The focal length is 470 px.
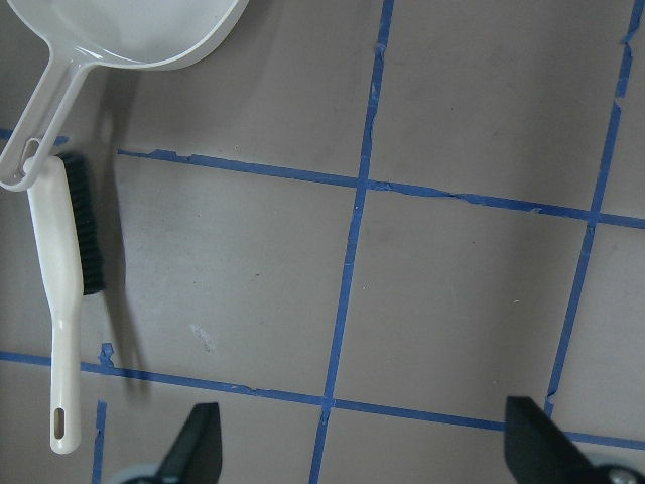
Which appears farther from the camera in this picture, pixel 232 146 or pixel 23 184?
pixel 232 146

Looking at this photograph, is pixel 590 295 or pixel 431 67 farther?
pixel 590 295

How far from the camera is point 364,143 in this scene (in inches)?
18.34

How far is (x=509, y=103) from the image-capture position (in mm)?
456

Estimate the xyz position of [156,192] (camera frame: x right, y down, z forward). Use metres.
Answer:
(-0.171, -0.051, 0.479)

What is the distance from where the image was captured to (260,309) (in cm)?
49.5

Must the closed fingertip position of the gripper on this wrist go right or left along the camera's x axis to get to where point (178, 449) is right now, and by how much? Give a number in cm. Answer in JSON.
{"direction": "left", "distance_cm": 4.8}

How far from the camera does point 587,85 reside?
45.2cm

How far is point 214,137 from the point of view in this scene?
46.9 centimetres

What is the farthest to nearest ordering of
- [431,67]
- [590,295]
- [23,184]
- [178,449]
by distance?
[590,295] → [431,67] → [23,184] → [178,449]

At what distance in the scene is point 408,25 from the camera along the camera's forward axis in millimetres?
448

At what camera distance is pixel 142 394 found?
1.682 ft

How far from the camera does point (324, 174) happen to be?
47.2 cm

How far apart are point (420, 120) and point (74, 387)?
41.7 centimetres

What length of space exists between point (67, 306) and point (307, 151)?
0.895ft

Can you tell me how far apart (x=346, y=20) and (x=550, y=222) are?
0.932ft

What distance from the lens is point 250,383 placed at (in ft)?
1.666

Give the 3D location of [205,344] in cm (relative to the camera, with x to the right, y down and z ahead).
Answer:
(-12.8, 10.9, 50.2)

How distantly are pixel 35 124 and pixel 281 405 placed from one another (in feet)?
1.183

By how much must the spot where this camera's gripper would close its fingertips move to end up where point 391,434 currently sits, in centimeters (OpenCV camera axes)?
(6.1, 15.2, 35.3)

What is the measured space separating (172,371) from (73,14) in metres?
0.375

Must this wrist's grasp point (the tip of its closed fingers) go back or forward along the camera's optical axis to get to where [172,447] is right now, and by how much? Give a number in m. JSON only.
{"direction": "back", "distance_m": 0.040}

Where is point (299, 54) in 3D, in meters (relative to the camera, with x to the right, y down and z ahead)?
(-0.024, -0.182, 0.455)

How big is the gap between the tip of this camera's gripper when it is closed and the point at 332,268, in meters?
0.327

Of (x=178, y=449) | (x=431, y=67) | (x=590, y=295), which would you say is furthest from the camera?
(x=590, y=295)

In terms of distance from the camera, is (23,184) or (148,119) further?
(148,119)

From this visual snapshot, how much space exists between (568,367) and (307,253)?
302 mm
